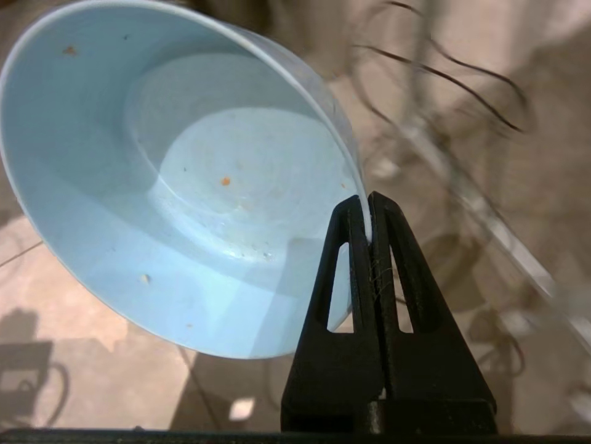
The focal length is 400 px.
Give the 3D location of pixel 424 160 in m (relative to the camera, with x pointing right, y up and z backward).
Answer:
(0.248, 0.119, -0.742)

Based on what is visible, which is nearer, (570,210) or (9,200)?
(570,210)

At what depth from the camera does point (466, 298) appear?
0.65m

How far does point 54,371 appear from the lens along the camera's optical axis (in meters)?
0.72

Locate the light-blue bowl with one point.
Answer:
(172, 185)

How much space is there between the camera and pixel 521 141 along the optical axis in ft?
2.36

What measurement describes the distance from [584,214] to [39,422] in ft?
3.35

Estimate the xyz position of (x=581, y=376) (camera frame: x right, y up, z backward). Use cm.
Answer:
(46.2, -25.1, -58.9)

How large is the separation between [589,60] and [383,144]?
468 millimetres

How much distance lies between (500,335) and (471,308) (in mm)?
64

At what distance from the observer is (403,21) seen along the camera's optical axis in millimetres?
851

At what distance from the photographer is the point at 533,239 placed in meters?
0.67

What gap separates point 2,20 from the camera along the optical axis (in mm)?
1013

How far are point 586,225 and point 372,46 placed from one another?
56.0 cm

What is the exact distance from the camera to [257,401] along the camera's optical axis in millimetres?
656

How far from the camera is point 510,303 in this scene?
25.21 inches
